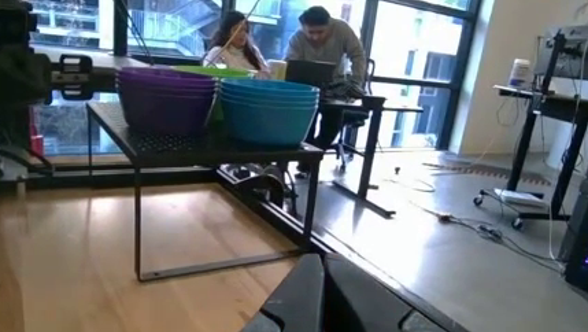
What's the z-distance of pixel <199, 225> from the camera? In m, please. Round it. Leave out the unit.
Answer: 0.6
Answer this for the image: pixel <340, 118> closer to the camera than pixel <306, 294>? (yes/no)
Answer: no
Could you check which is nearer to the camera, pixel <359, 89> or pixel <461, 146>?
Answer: pixel <359, 89>
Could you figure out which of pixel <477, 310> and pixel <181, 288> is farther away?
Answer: pixel <477, 310>
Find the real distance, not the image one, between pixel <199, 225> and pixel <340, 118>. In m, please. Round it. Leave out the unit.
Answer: 2.6
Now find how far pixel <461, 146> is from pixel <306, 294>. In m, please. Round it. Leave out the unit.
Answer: 5.2
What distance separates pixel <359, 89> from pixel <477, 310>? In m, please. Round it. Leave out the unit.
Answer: 1.7
